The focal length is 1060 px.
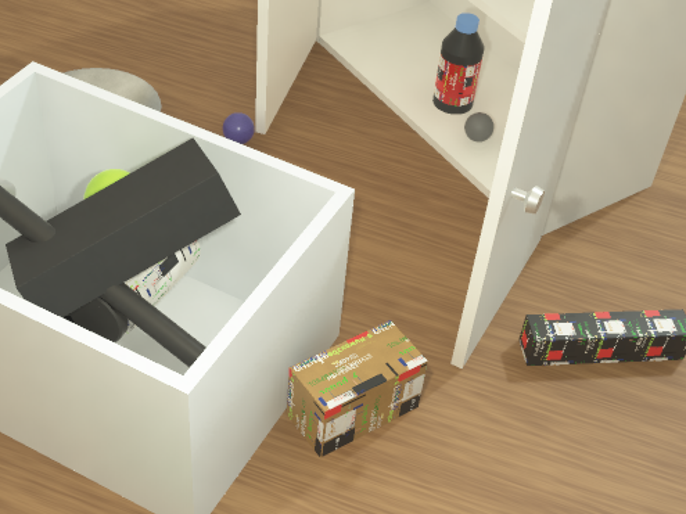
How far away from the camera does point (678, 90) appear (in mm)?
1326

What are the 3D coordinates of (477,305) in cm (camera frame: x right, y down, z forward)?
(14.1, 5.1, 111.6)

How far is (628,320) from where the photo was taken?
1.204 m

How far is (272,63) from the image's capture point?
140.6 centimetres

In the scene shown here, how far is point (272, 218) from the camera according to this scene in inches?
44.25

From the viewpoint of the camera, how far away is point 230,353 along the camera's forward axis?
91.8 centimetres

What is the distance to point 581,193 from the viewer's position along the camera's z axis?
53.11 inches

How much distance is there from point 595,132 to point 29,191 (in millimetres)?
669

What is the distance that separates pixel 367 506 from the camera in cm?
105.5

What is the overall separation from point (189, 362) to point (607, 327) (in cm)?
48.5

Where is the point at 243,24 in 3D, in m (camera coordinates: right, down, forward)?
(-0.155, -0.360, 1.655)

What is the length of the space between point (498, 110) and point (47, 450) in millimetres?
804

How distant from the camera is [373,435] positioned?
3.666ft

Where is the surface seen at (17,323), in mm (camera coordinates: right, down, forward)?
(-286, 58, 927)

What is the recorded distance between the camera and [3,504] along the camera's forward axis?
102.5 centimetres
